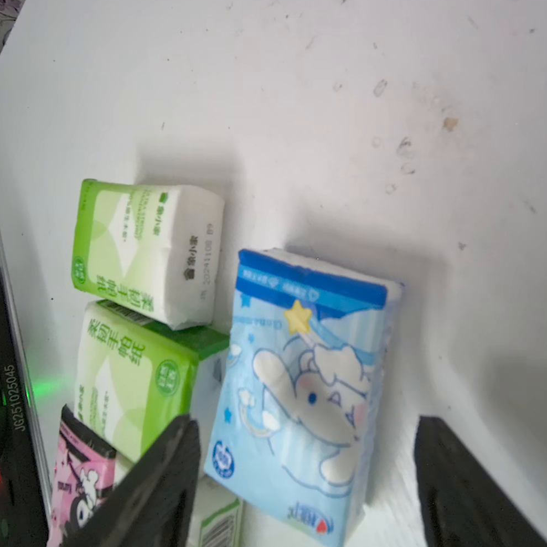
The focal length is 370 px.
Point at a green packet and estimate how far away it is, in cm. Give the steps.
Pixel: (146, 230)
Opposite edges: (140, 312), (152, 186)
Size in pixels = sqrt((152 - 140)^2 + (312 - 186)^2) = 127 px
Actual size: about 4.9 cm
Depth = focal length * actual size / size in pixels = 370 * 4.9 / 127 = 14.3 cm
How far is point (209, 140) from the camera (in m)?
0.17
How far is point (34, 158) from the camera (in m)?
0.27
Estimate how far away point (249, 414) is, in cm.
11.8
